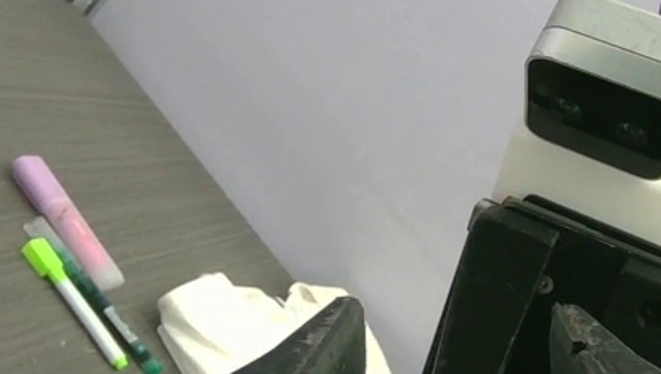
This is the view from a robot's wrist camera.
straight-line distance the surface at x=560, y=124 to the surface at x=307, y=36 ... 60 centimeters
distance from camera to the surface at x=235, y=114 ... 80 centimeters
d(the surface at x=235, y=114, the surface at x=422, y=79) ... 22 centimeters
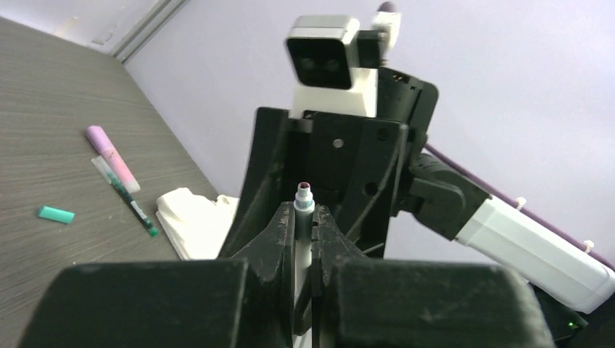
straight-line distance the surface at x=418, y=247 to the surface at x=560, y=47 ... 47 centimeters
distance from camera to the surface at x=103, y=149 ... 46 centimeters
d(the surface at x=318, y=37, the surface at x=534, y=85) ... 61 centimeters
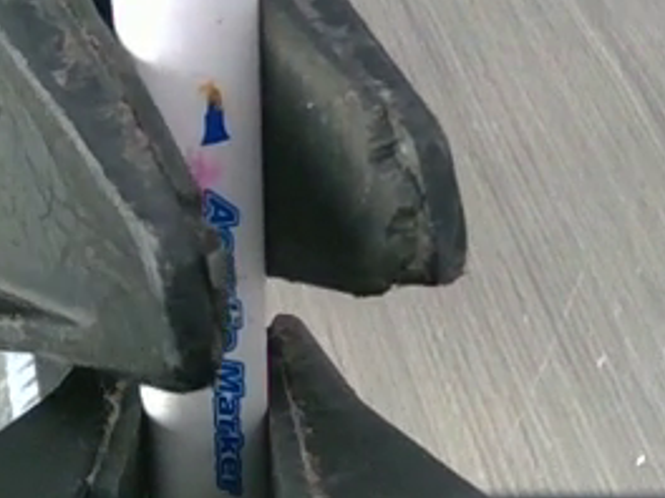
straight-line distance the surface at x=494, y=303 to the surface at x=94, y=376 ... 30 centimeters
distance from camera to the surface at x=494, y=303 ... 40 centimeters
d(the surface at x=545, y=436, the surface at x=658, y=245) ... 7 centimeters
